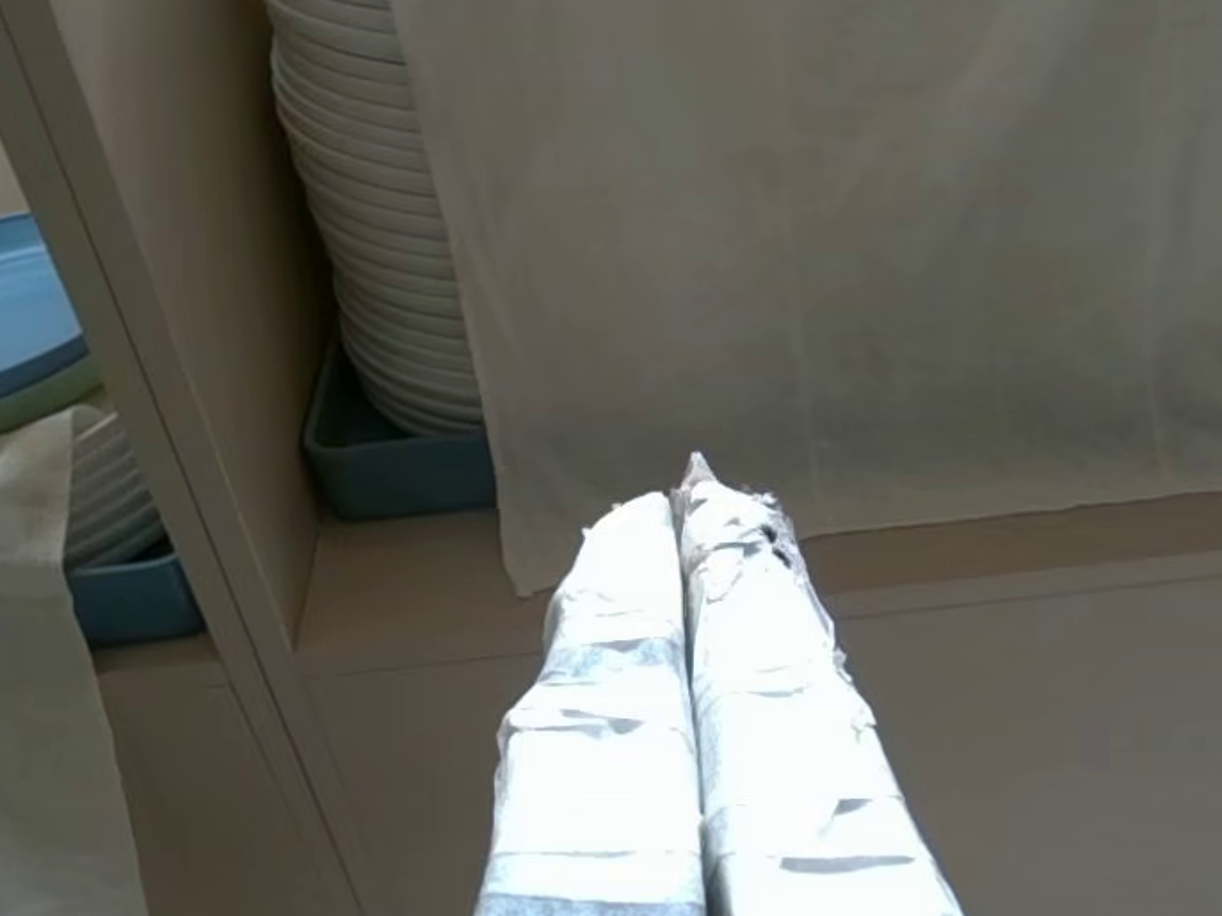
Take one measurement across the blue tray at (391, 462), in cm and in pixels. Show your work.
True size ~ 8.5 cm
Edge pixels: (310, 408), (463, 509)
Apparent size = sqrt((463 - 310)**2 + (509 - 408)**2) = 183 px
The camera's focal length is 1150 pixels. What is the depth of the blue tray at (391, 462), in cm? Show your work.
Distance from the camera = focal length * true size / apparent size = 1150 * 8.5 / 183 = 53.4 cm
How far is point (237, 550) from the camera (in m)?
0.44
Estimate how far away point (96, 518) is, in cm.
48.3
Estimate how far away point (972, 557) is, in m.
0.47
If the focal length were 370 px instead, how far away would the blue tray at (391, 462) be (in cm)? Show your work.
Distance from the camera = focal length * true size / apparent size = 370 * 8.5 / 183 = 17.2 cm
